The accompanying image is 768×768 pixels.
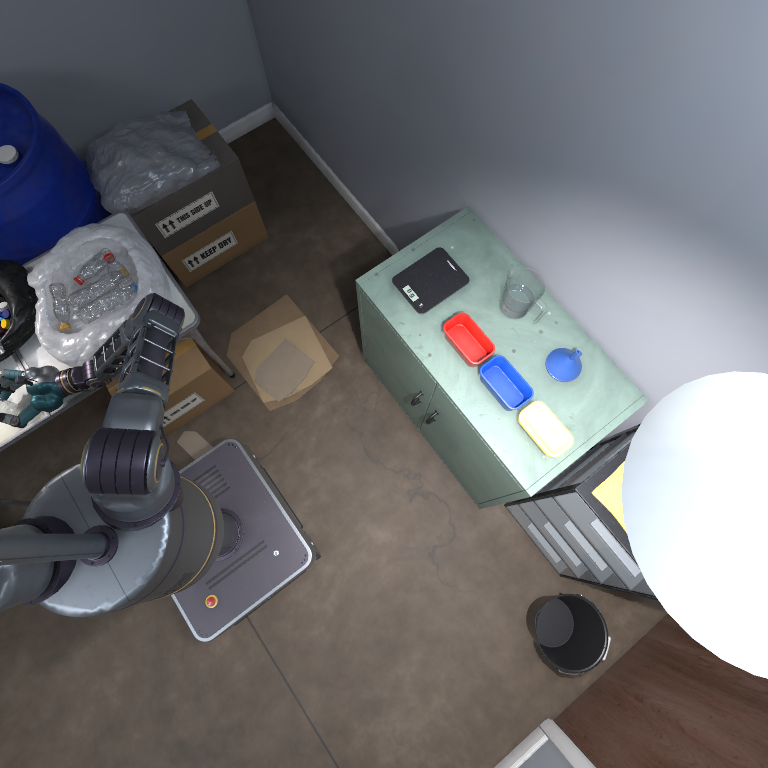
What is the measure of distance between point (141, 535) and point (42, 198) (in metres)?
1.436

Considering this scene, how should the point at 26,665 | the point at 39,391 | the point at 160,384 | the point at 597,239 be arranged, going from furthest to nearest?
the point at 26,665
the point at 39,391
the point at 597,239
the point at 160,384

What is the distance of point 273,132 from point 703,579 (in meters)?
3.208

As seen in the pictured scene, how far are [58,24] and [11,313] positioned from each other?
3.950 ft

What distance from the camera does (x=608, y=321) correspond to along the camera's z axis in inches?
58.58

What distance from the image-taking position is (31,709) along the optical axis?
2.033 metres

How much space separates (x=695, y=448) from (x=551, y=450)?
1264 millimetres

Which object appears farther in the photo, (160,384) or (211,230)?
(211,230)

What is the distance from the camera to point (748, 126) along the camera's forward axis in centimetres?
85.5

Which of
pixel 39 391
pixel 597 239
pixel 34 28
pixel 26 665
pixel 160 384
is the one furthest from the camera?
pixel 26 665

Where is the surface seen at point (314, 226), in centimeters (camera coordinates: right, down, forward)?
(-38.5, -87.2, 271.2)

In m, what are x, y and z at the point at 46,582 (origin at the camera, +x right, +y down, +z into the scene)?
(-0.726, 0.427, 1.054)

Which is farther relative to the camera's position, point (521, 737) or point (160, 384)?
point (521, 737)

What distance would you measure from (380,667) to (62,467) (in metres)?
1.729

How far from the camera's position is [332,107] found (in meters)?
2.218

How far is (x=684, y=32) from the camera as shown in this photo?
0.852 metres

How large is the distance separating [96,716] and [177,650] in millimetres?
391

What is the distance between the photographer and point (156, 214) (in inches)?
82.24

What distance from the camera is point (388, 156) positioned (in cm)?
204.7

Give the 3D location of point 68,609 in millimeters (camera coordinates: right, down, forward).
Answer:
(-692, 495, 1075)

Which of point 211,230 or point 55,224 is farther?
point 211,230

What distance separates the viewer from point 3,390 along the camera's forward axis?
1629 millimetres

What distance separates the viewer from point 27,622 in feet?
6.982
